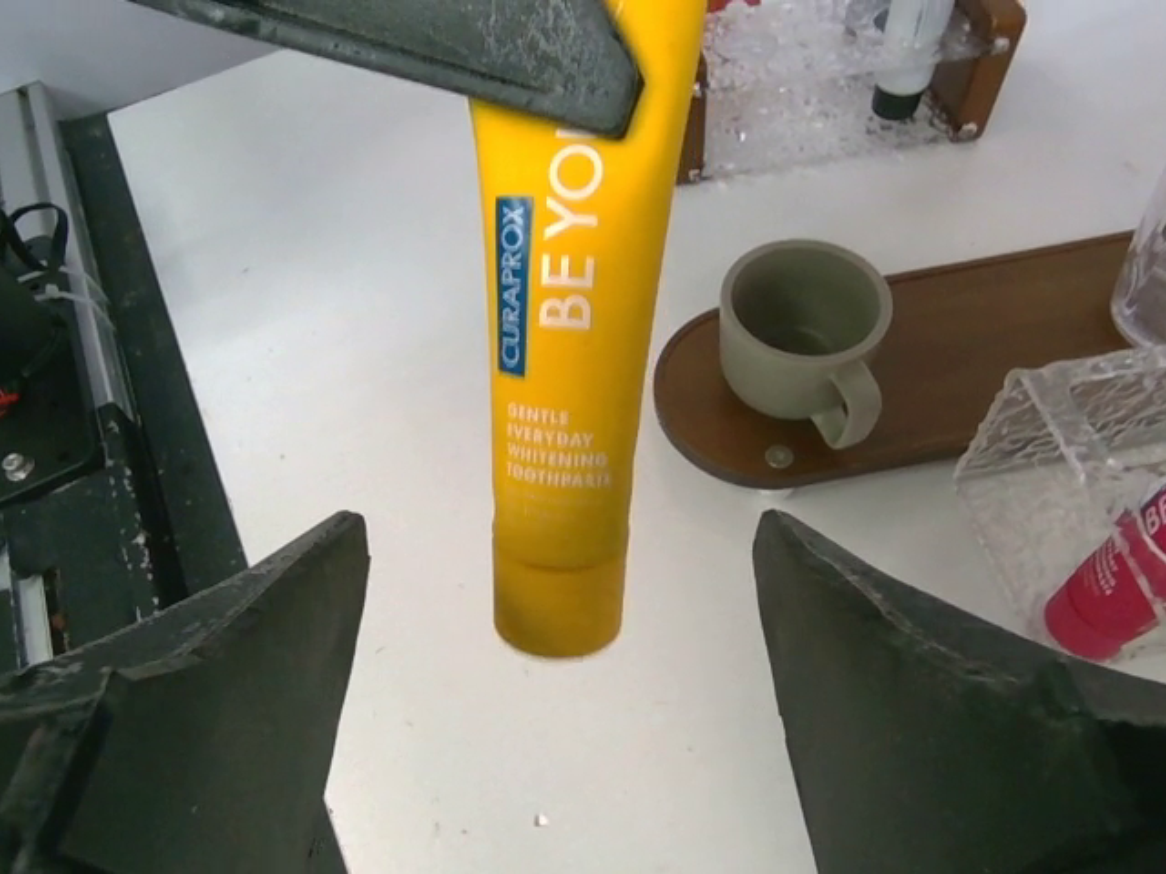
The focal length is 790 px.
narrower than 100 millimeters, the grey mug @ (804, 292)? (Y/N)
Y
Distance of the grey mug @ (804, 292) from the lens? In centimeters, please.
around 33.9 centimeters
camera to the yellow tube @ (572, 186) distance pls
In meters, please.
around 0.133 meters
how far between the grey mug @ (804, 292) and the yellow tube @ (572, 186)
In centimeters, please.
around 23.1 centimeters
